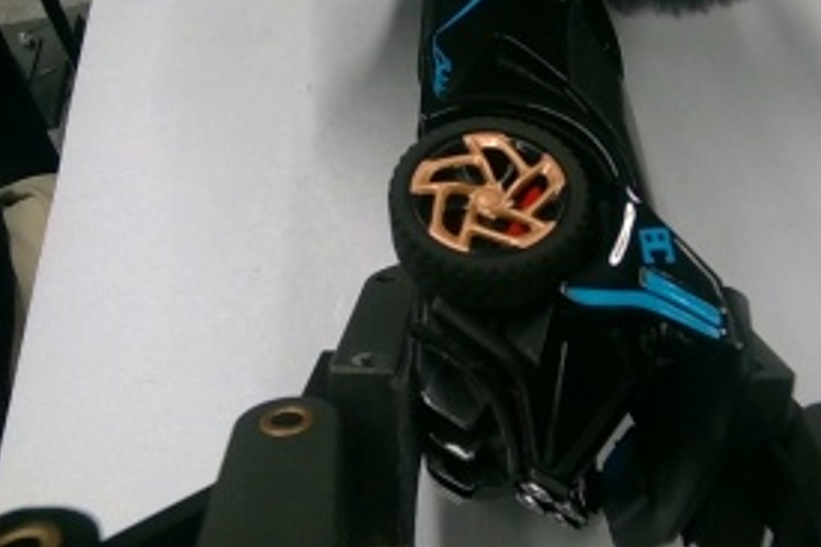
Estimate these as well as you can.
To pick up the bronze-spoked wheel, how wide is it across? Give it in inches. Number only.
0.9

